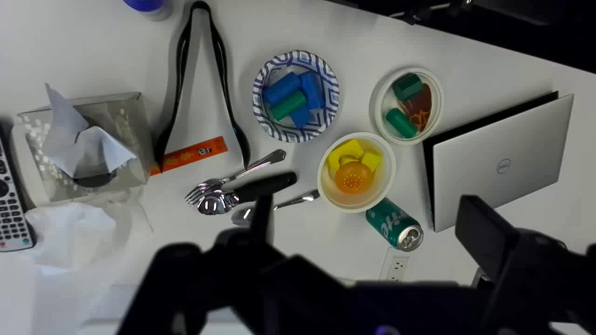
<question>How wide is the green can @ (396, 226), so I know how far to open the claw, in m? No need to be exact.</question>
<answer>roughly 0.06 m</answer>
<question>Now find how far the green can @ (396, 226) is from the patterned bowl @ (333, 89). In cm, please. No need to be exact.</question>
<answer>~27 cm</answer>
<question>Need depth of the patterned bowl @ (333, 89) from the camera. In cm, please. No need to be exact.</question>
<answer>Maybe 58 cm.</answer>
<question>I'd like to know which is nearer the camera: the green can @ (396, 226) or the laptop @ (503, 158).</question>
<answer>The nearer one is the green can.</answer>
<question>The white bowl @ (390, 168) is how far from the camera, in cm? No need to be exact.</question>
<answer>Around 64 cm.</answer>
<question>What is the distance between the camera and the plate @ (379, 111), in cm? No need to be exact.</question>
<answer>It's roughly 64 cm from the lens.</answer>
